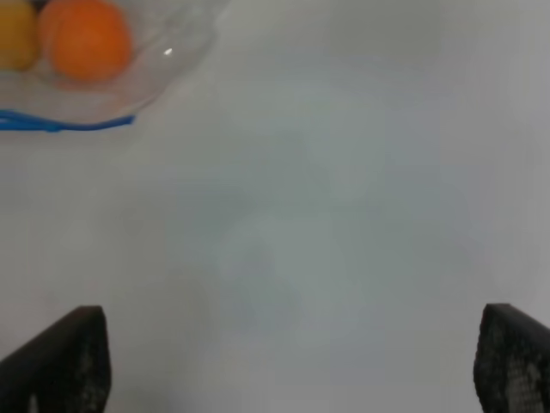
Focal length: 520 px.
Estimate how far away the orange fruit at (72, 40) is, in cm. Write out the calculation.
True size ≈ 7.2 cm
Edge pixels: (39, 40), (131, 40)
Apparent size = 131 - 39 = 92 px
Depth = focal length · true size / apparent size = 520 · 7.2 / 92 = 40.7 cm
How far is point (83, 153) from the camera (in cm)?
44.3
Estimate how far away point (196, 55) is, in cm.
45.1
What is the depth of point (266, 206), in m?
0.401
